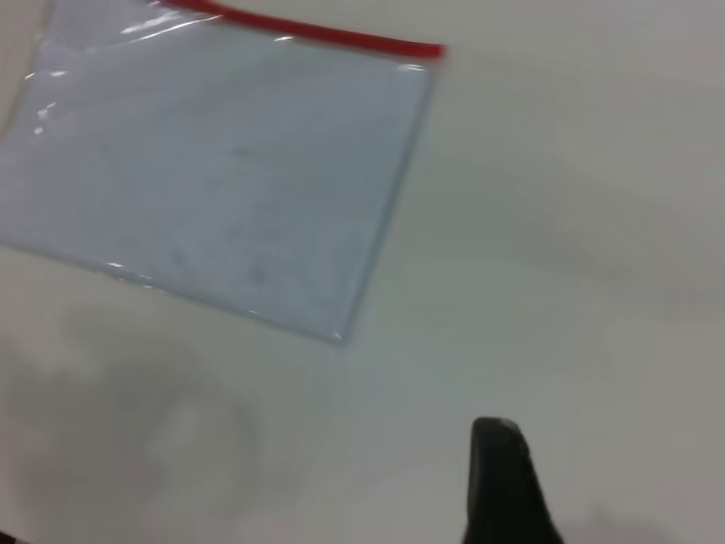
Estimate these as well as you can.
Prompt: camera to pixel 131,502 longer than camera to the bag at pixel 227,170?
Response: no

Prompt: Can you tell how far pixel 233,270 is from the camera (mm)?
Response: 475 millimetres

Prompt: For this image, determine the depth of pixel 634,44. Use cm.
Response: 49.6 centimetres

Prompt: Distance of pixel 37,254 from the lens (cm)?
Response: 50.3 centimetres

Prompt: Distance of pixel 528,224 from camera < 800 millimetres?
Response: yes

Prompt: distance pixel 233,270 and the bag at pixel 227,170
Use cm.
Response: 7.9 centimetres

